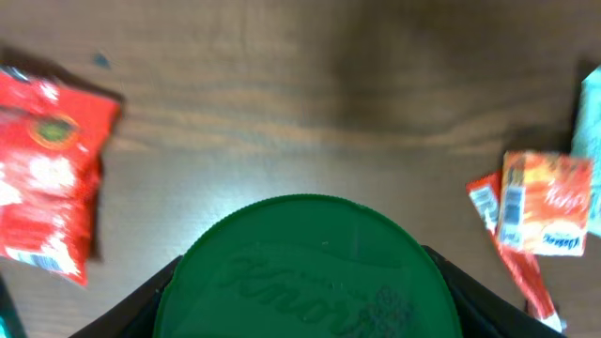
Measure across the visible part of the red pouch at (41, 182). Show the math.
Actual span ~ 14.5 cm
Edge pixels: (27, 262), (60, 86)
Span in the image = sqrt((60 - 27)**2 + (262 - 86)**2) = 179 px
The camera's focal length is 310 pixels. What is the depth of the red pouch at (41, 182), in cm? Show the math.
Distance from the camera = focal length * actual span / span in the image = 310 * 14.5 / 179 = 25.1 cm
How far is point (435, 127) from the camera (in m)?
0.25
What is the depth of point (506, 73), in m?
0.24
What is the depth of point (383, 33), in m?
0.24
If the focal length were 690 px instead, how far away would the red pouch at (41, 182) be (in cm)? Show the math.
Distance from the camera = focal length * actual span / span in the image = 690 * 14.5 / 179 = 55.9 cm
